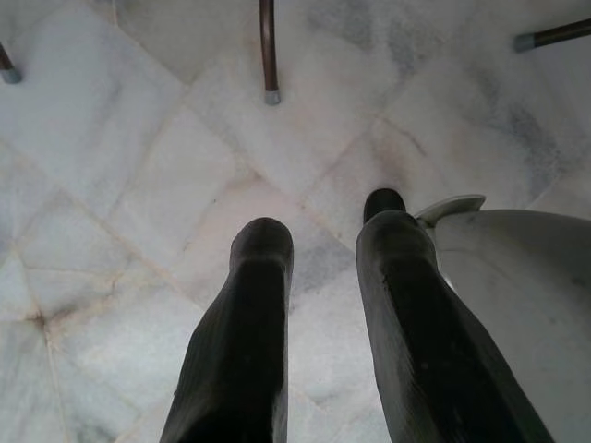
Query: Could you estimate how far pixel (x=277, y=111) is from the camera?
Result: About 600 millimeters.
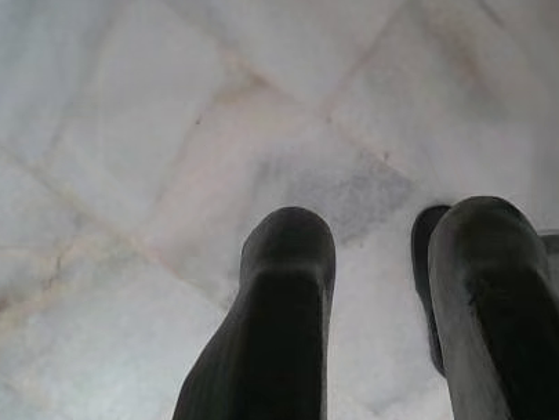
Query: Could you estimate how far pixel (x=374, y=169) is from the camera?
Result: About 602 millimeters.
